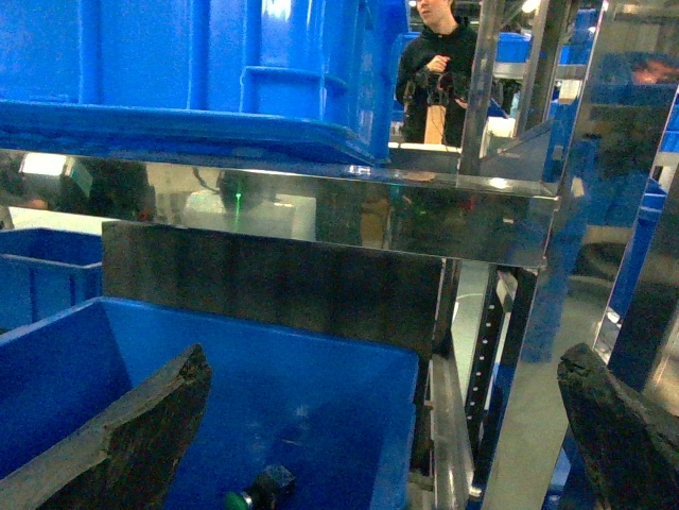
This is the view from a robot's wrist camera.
the point at column 55, row 292 depth - 0.858 meters
distance from camera to the point at column 515, row 448 - 0.253 meters
viewer distance to the point at column 29, row 283 - 0.864 meters
the point at column 571, row 219 depth (from camera) - 0.202 meters
far object the point at column 620, row 183 vs the point at column 591, row 463 - The point at column 620, row 183
depth at the point at column 628, row 223 - 0.200 meters
